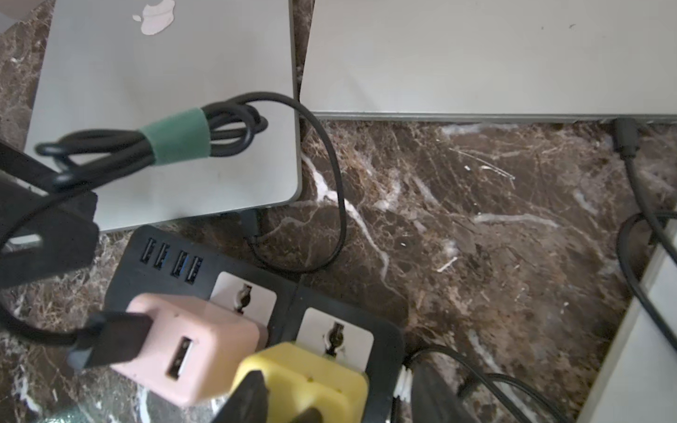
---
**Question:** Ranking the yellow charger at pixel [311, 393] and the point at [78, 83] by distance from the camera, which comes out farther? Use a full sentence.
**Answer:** Between the yellow charger at pixel [311, 393] and the point at [78, 83], the object deeper in the scene is the point at [78, 83].

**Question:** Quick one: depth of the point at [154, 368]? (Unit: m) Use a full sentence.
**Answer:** Along the camera's viewing axis, the point at [154, 368] is 0.107 metres out.

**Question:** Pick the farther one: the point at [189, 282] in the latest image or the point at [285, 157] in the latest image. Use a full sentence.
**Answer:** Ranking the point at [189, 282] in the latest image and the point at [285, 157] in the latest image by depth, the farther comes out as the point at [285, 157] in the latest image.

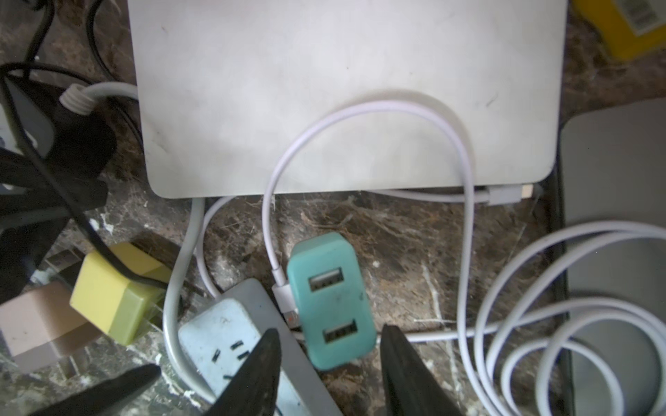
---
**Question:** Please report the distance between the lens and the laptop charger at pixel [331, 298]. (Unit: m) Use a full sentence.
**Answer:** The laptop charger at pixel [331, 298] lies at roughly 0.099 metres from the camera.

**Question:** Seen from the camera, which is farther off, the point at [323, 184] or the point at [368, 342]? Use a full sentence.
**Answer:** For the point at [323, 184] versus the point at [368, 342], the deeper object is the point at [323, 184].

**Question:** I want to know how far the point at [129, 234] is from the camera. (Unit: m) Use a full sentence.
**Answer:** The z-distance from the camera to the point at [129, 234] is 0.158 metres.

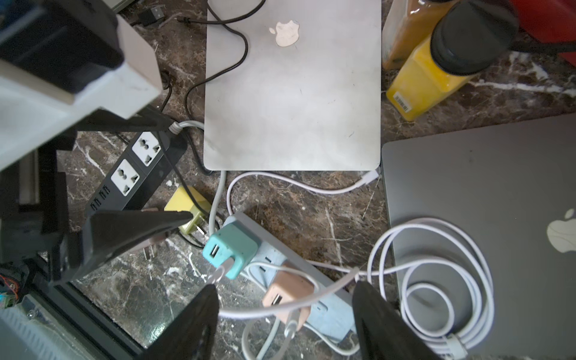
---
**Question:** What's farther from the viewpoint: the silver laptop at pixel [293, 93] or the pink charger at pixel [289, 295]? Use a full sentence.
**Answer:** Of the two, the silver laptop at pixel [293, 93] and the pink charger at pixel [289, 295], the farther is the silver laptop.

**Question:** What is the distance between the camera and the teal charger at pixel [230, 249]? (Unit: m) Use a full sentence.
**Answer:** Judging by eye, the teal charger at pixel [230, 249] is 0.184 metres from the camera.

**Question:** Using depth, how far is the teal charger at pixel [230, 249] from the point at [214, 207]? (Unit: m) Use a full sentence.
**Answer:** From the teal charger at pixel [230, 249] to the point at [214, 207] it is 0.083 metres.

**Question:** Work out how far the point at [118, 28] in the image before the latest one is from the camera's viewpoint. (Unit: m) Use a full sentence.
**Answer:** From where the picture was taken, the point at [118, 28] in the image before the latest one is about 0.141 metres away.

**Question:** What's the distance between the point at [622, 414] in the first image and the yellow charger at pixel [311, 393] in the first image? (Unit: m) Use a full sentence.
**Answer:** distance from the point at [622, 414] in the first image to the yellow charger at pixel [311, 393] in the first image is roughly 0.133 metres

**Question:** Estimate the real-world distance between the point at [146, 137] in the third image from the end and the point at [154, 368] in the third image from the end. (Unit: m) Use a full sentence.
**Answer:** Taking depth into account, the point at [146, 137] in the third image from the end and the point at [154, 368] in the third image from the end are 0.071 metres apart.

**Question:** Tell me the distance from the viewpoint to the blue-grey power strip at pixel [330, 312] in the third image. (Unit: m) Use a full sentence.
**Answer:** The depth at the blue-grey power strip at pixel [330, 312] in the third image is 0.216 metres.

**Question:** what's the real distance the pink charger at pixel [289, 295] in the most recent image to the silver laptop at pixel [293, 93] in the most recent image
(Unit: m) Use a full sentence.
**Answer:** The 3D distance between the pink charger at pixel [289, 295] in the most recent image and the silver laptop at pixel [293, 93] in the most recent image comes to 0.200 metres.

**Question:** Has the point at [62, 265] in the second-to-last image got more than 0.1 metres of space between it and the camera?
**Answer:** Yep.

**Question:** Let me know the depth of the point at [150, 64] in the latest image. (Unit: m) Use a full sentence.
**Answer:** In camera coordinates, the point at [150, 64] in the latest image has a depth of 0.100 metres.

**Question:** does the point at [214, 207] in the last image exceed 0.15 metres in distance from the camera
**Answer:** Yep.

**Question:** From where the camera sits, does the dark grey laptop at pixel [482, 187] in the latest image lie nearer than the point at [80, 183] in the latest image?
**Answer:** Yep.

